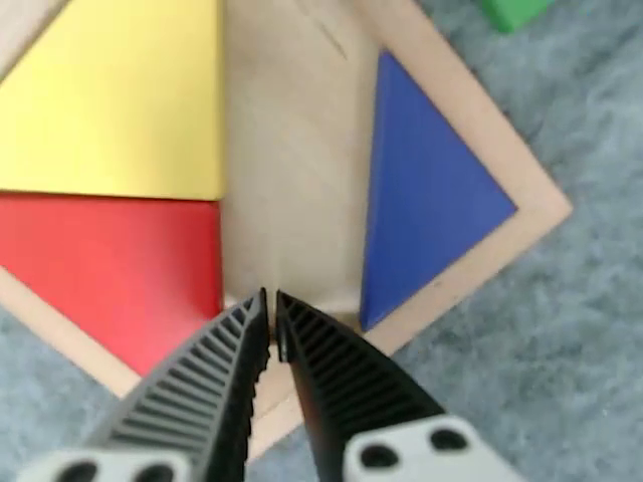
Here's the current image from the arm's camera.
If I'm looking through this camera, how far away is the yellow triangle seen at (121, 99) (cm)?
10.2 cm

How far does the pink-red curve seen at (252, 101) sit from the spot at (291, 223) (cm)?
I don't see a pink-red curve.

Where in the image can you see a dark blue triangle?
(422, 201)

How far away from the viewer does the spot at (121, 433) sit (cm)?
7.9 cm

